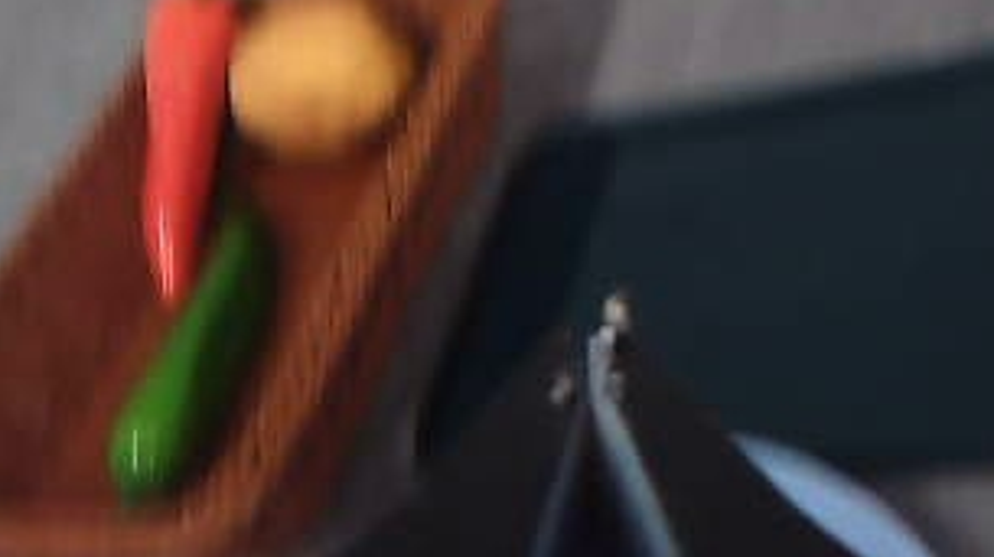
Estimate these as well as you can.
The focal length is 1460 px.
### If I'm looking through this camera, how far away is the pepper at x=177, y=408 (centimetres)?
50.3

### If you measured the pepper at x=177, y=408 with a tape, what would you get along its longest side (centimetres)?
11.5

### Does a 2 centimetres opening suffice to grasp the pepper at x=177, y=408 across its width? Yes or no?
no

